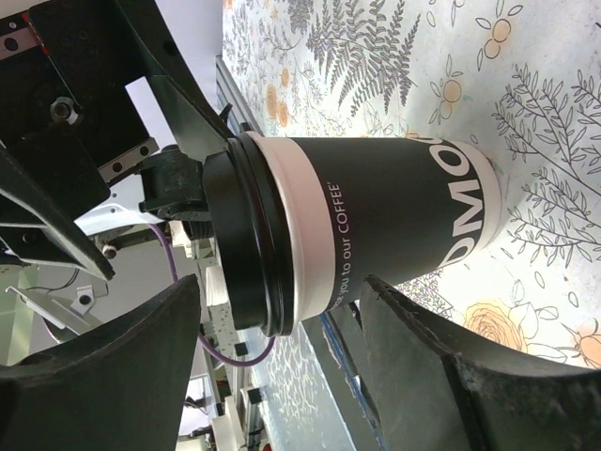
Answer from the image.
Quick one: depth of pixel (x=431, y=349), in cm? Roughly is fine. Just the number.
8
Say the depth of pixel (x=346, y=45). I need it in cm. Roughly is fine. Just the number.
30
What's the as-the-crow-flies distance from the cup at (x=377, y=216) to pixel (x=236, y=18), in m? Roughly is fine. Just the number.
0.51
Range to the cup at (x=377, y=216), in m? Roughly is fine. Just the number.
0.16
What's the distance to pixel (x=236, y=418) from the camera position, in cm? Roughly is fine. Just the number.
102
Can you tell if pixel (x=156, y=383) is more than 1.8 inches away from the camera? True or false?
True.
